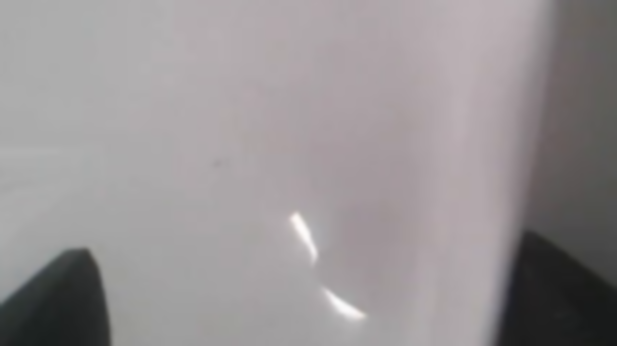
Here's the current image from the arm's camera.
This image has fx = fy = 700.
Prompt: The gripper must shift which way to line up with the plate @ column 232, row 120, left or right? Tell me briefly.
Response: The plate @ column 232, row 120? left.

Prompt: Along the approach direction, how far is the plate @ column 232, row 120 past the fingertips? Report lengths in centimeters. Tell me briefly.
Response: Estimated 4.7cm.

